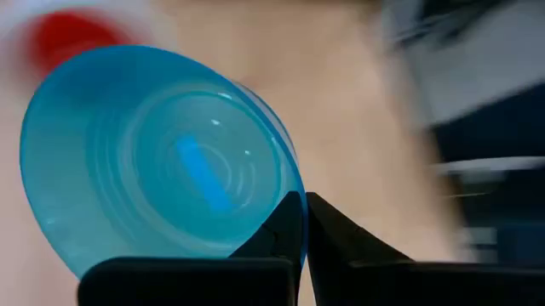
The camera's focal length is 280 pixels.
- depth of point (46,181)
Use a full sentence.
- The distance between the lens and point (46,181) is 13 cm.
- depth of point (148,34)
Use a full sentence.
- The distance between the lens and point (148,34) is 39 cm.
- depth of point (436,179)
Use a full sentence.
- The distance between the lens and point (436,179) is 51 cm.
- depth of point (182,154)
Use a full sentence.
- The distance between the lens and point (182,154) is 15 cm.
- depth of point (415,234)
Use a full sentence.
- The distance between the lens and point (415,234) is 45 cm.
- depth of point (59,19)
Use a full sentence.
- The distance between the lens and point (59,19) is 33 cm.
